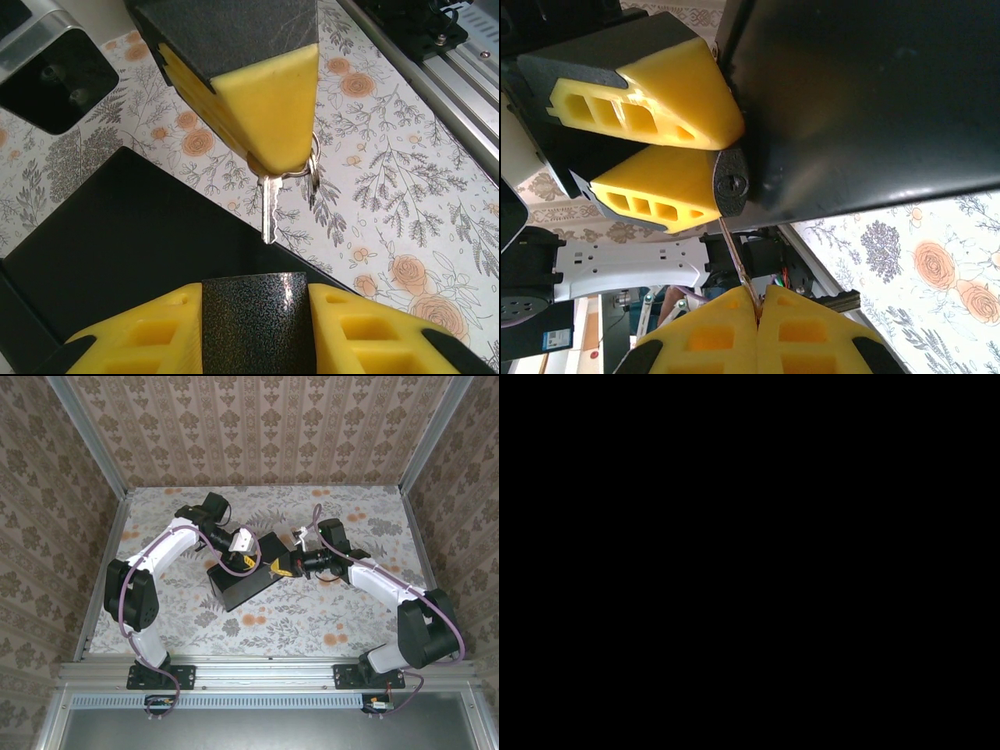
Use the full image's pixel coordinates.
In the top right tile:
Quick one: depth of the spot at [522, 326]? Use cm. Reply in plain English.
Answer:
Seen from the camera, the spot at [522, 326] lies at a depth of 78cm.
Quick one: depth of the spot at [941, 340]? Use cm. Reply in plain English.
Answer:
Seen from the camera, the spot at [941, 340] lies at a depth of 25cm.
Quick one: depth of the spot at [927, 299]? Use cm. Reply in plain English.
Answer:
Seen from the camera, the spot at [927, 299] lies at a depth of 26cm.
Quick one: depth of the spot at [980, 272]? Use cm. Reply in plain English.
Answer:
Seen from the camera, the spot at [980, 272] lies at a depth of 21cm.
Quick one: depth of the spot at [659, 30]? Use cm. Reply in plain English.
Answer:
Seen from the camera, the spot at [659, 30] lies at a depth of 11cm.
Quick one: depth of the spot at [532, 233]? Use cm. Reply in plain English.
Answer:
Seen from the camera, the spot at [532, 233] lies at a depth of 37cm.
